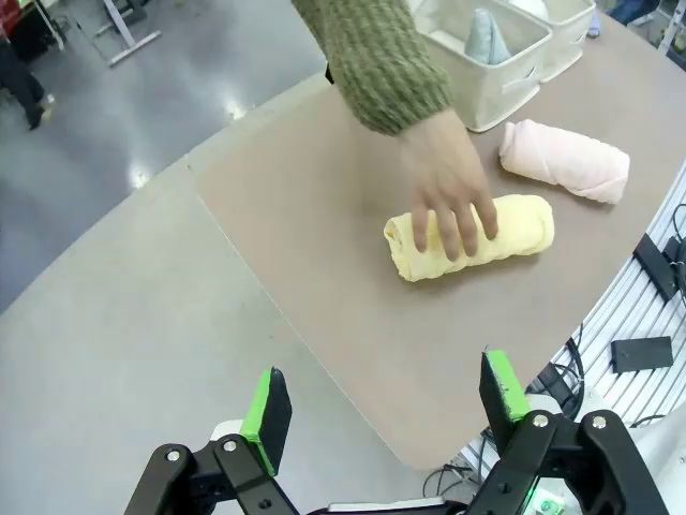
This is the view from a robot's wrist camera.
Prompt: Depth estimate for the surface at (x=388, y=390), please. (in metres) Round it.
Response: approximately 0.47 m

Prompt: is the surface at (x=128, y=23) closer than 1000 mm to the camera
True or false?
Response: false

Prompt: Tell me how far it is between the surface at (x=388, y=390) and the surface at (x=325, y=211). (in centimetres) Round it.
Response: approximately 27 cm

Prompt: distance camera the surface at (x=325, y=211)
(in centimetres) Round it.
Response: approximately 58 cm

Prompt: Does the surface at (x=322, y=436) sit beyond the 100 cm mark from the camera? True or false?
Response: true

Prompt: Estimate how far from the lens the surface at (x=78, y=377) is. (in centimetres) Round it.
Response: approximately 142 cm

